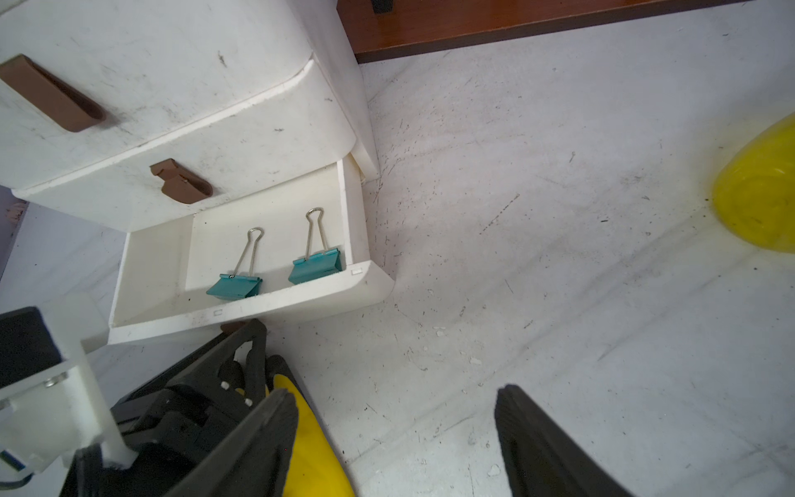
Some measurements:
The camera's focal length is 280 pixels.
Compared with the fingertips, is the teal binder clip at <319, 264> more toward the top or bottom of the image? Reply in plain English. The teal binder clip at <319, 264> is nearer the top of the image than the fingertips.
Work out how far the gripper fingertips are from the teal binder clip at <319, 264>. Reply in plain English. The gap from the gripper tips to the teal binder clip at <319, 264> is around 8.0 in.
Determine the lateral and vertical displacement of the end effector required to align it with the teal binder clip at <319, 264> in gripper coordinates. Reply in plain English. To line the gripper up with the teal binder clip at <319, 264> in its own frame, it should move 3.0 in left and 2.3 in down.
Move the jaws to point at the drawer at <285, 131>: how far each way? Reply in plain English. The end effector points straight at the drawer at <285, 131> after shifting 3.2 in left and 2.5 in up.
